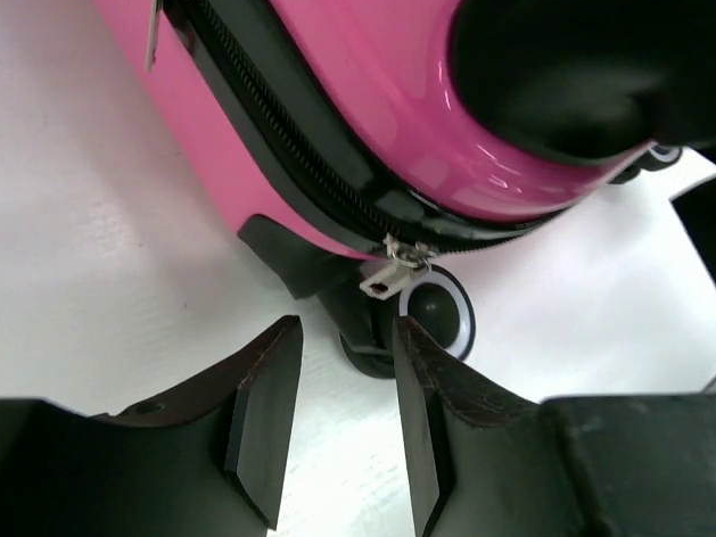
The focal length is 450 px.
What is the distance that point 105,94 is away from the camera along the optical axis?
20.6cm

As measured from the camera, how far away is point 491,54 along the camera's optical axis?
0.075 meters

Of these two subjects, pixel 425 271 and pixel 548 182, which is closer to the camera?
pixel 548 182

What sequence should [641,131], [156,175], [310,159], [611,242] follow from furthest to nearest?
[611,242] > [156,175] > [310,159] > [641,131]

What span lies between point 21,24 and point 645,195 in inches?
18.05

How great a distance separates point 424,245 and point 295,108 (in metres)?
0.048

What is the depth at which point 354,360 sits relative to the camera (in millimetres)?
220

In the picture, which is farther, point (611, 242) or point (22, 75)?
point (611, 242)

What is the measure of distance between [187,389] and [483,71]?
8.0 centimetres

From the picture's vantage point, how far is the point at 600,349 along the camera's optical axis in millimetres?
330

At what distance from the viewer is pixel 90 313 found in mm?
187

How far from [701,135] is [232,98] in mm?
103

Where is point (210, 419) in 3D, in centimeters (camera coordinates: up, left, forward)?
(-2.2, 2.2, 6.5)

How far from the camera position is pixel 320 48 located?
0.304 feet

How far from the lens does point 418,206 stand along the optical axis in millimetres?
108

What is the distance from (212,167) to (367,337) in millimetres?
97

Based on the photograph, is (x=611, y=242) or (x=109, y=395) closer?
(x=109, y=395)

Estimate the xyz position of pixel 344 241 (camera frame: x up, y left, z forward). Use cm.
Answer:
(0.8, 0.4, 13.2)

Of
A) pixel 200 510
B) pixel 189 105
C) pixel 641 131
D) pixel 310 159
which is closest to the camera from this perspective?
pixel 200 510

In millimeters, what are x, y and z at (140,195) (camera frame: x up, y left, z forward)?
(34, 100, 205)

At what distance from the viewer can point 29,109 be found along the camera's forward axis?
191 millimetres

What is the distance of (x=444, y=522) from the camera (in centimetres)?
7.1

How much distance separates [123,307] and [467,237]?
15.2 cm
